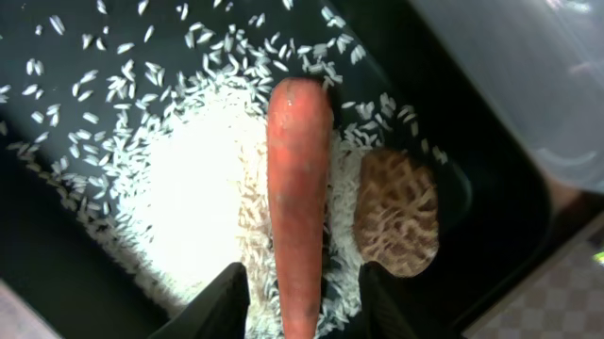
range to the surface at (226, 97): 15.2 cm
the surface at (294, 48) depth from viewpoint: 15.3 cm
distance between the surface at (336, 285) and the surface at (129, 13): 17.2 cm
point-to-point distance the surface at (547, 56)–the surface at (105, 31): 22.7 cm
